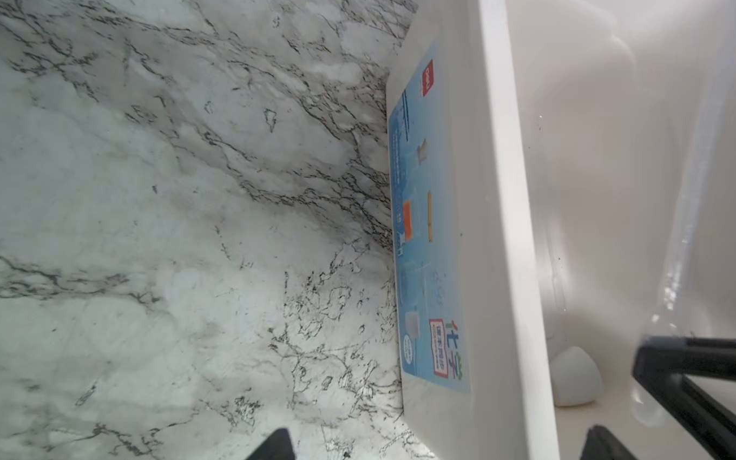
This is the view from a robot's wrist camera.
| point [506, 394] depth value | 12.0 centimetres |
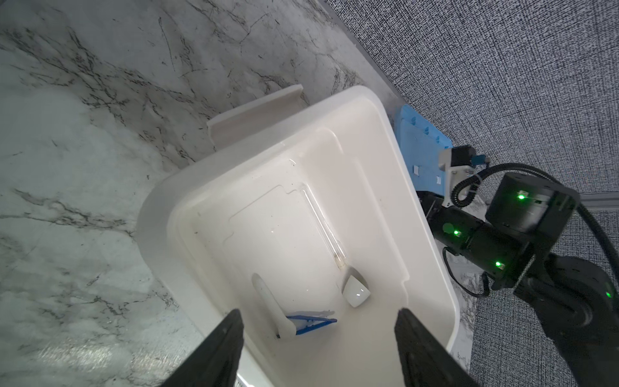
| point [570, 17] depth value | 36.3 centimetres |
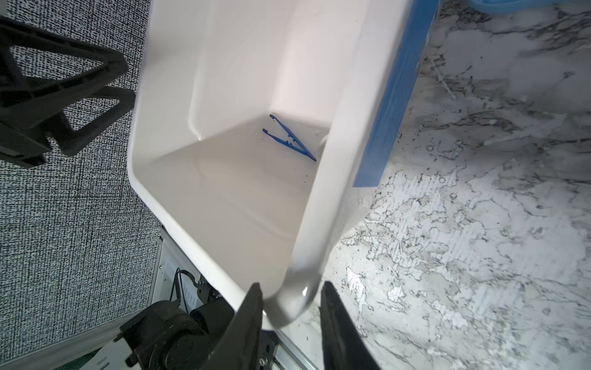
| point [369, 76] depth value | 7.4 centimetres |
